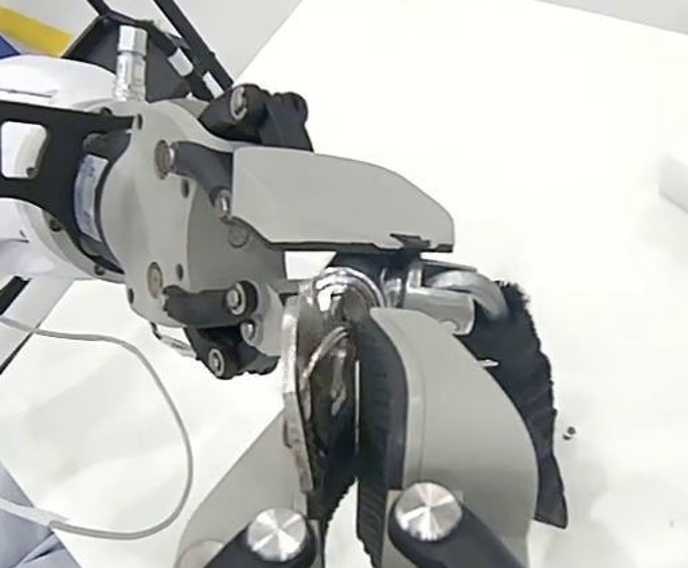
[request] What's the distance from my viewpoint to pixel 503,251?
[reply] About 18.5 inches.
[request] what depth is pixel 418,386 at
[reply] About 3.9 inches.
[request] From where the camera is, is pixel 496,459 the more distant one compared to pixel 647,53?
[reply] No.
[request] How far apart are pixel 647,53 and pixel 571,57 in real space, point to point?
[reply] About 2.3 inches.
